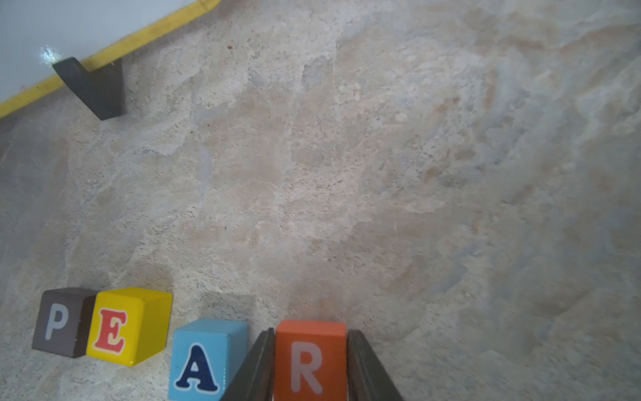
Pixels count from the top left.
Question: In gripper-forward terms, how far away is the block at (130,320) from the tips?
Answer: 1.5 cm

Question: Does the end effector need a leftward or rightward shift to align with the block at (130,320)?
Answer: left

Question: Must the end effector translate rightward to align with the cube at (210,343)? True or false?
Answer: false

